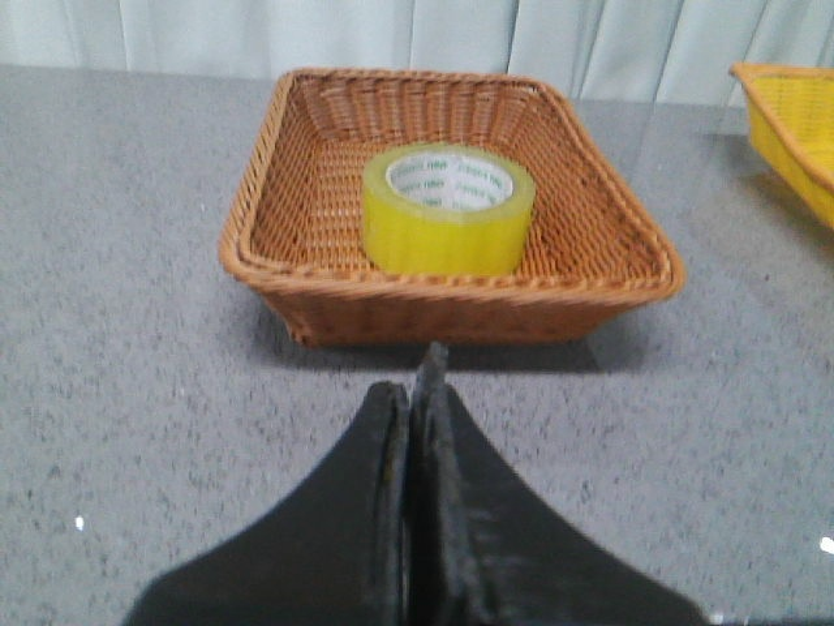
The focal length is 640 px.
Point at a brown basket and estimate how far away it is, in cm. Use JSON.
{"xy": [597, 260], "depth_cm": 39.7}
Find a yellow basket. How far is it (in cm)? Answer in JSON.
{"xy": [789, 98], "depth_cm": 62.5}
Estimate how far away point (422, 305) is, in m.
0.31
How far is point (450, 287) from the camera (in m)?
0.30
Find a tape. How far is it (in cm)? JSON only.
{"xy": [426, 185], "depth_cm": 44.7}
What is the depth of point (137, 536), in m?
0.26
